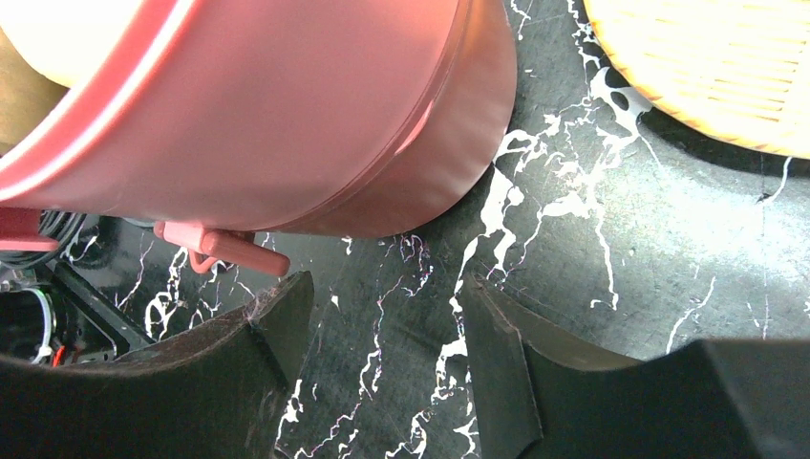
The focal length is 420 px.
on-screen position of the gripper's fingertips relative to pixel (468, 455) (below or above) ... above
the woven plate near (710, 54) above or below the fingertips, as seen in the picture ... above
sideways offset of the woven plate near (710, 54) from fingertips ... right: 5 inches
